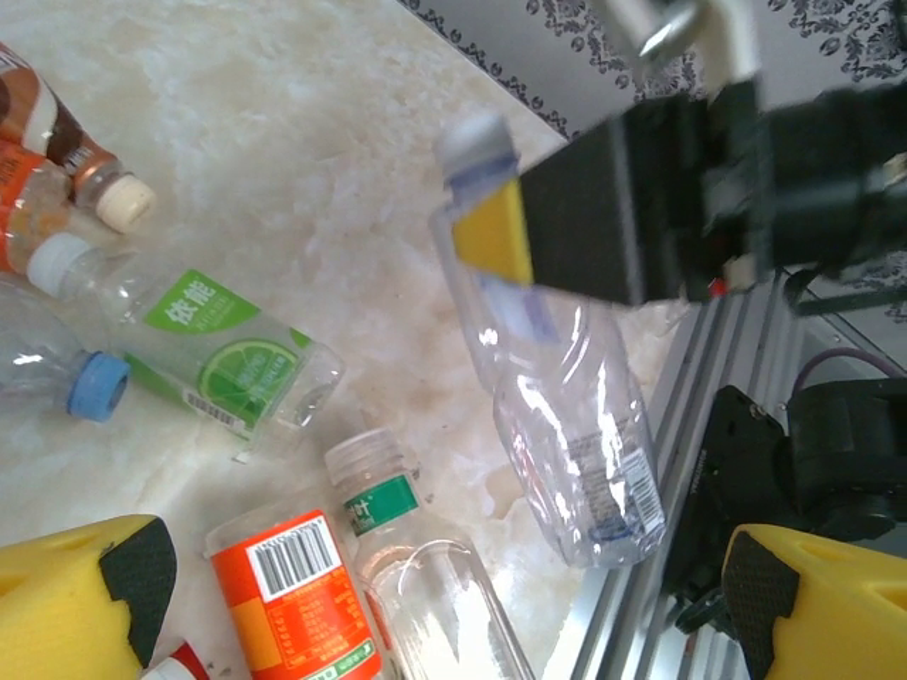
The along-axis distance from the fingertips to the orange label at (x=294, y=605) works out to 9.1cm.
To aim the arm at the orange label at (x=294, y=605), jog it 6.5cm left and 12.9cm down.
